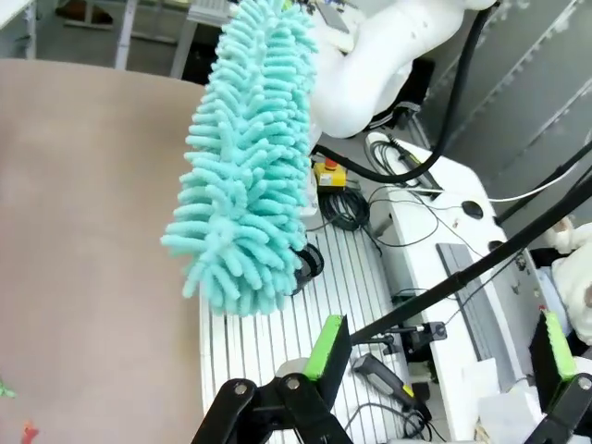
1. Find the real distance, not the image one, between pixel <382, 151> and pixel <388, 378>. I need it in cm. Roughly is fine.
70 centimeters.
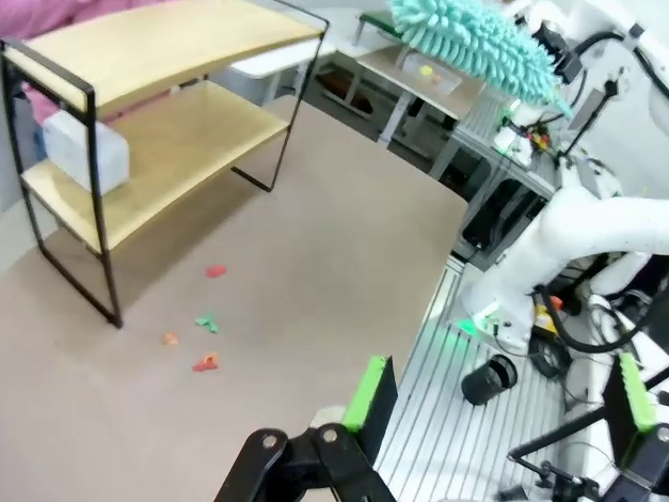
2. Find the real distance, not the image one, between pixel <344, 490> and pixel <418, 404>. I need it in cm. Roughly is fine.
64 centimeters.
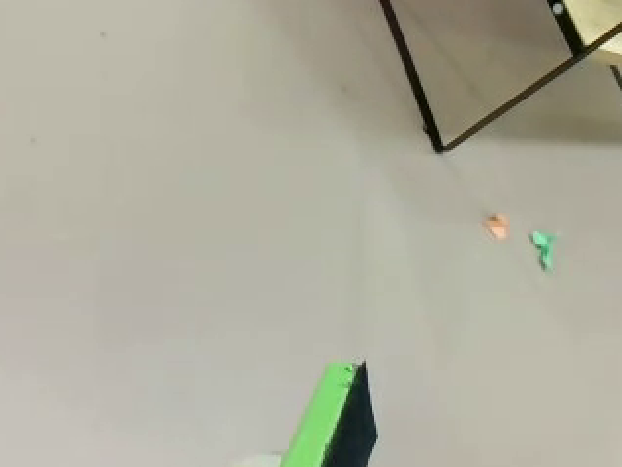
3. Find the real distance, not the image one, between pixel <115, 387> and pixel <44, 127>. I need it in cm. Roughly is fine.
18 centimeters.
